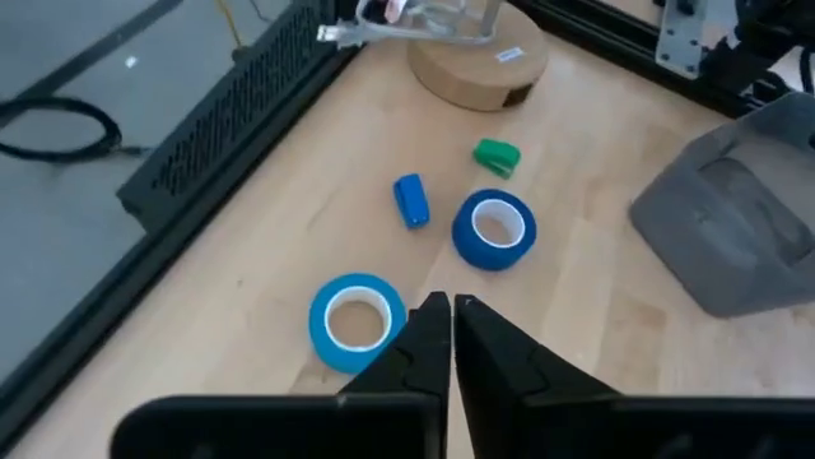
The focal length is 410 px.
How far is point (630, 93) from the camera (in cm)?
45.9
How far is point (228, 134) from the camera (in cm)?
31.5
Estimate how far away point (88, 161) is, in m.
1.229
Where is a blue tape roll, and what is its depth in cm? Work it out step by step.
Location: (354, 287)
Edge pixels: (317, 353), (388, 283)
Apparent span = sqrt((388 - 317)**2 + (353 - 283)**2) = 100 px
Real span ~ 6.2 cm
Depth = focal length * real span / apparent span = 410 * 6.2 / 100 = 25.4 cm
